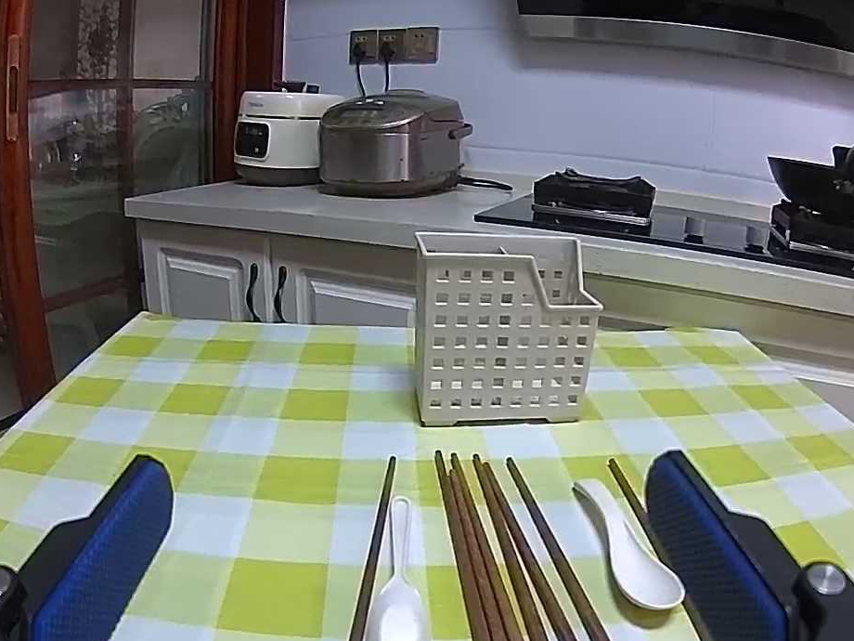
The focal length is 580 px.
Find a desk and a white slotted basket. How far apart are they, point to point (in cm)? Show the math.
Desk: at (246, 395), depth ≈ 51.3 cm
White slotted basket: at (506, 330), depth ≈ 45.0 cm
Difference in the image plane ≈ 23.7 cm
Depth difference = 51.3 - 45.0 = 6.3 cm
Total distance = √(difference in the image plane² + depth difference²) = √(23.7² + 6.3²) = 24.5 cm
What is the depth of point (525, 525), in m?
0.351
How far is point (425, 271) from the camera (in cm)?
43.0
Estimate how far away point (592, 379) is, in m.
0.572
